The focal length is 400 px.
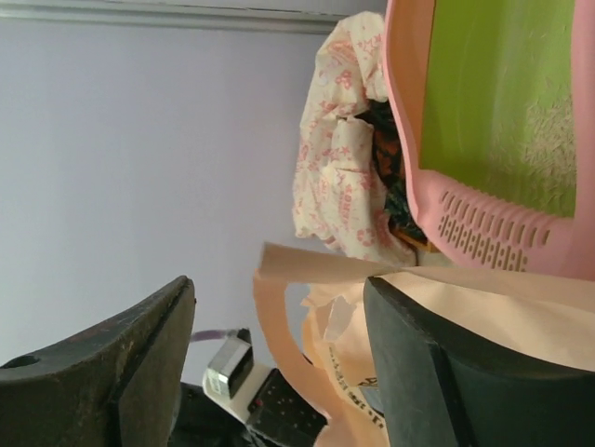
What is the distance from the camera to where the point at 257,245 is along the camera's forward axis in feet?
2.726

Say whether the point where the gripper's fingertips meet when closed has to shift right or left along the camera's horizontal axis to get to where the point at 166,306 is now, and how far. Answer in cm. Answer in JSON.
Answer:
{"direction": "left", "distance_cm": 3.1}

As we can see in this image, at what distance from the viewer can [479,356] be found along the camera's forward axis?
7.5 centimetres

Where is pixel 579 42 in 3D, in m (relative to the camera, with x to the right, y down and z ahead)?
(0.147, -0.094, 0.209)

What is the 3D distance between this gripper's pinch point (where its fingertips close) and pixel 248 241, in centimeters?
68.2

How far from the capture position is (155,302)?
11.1cm

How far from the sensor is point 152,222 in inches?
30.22

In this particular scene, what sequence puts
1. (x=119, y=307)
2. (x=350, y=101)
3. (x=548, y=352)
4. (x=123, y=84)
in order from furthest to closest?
(x=119, y=307), (x=123, y=84), (x=350, y=101), (x=548, y=352)

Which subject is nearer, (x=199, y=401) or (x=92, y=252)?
(x=199, y=401)

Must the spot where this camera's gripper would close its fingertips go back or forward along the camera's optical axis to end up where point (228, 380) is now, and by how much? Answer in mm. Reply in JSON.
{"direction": "forward", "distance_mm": 200}

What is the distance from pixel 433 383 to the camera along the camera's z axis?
8.1 centimetres

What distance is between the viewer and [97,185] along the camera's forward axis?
729mm

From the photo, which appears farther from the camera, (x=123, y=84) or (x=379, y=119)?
(x=123, y=84)

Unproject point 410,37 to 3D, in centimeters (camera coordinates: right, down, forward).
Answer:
(11.9, -19.5, 42.3)

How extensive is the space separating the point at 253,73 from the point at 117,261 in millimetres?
442

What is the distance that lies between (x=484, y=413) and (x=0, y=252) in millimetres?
857

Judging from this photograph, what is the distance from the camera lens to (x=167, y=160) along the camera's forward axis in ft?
2.470

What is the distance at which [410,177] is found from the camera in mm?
457

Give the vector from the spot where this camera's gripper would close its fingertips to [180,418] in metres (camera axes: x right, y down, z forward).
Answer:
(-0.109, 0.170, 0.243)

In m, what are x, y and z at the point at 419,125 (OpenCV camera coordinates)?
(0.139, -0.112, 0.460)

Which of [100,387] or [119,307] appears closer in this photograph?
[100,387]

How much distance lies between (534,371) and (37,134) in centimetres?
81.2

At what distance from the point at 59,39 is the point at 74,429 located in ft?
2.573

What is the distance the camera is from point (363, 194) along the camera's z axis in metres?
0.569

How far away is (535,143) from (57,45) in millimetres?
731

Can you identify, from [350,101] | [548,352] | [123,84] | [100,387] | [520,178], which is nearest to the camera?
[100,387]

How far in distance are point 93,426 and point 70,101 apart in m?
0.759
